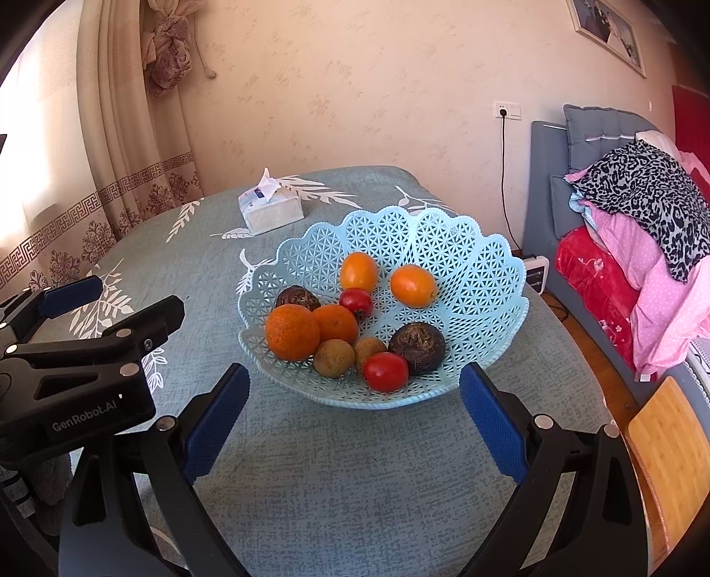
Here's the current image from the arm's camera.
Before the grasp: does the large orange at <412, 285> fit within a 2 cm grip aperture? True or false? Answer: False
What depth would a depth sensor at the camera report for the large orange at <412, 285>? Round it. Answer: 22 cm
Estimate the camera's range to the dark fruit at <420, 343>. Round it. Answer: 17 cm
